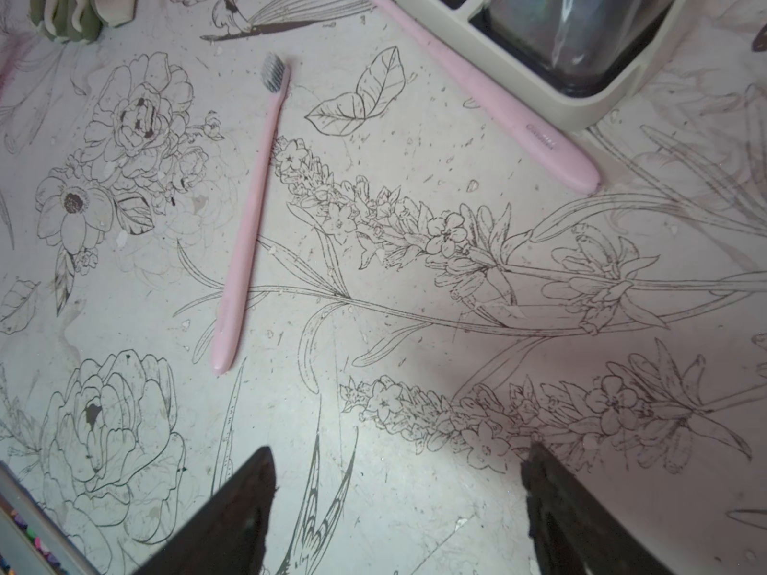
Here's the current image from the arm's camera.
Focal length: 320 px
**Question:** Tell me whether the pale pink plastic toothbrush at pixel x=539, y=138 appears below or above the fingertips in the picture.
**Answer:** Above.

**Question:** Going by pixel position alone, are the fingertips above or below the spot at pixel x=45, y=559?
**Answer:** Above.

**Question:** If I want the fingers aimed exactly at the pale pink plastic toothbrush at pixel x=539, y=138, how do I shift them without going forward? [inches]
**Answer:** right by 2.5 and up by 3.0

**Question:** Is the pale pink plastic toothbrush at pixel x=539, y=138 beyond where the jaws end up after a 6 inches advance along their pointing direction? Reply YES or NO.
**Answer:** NO.

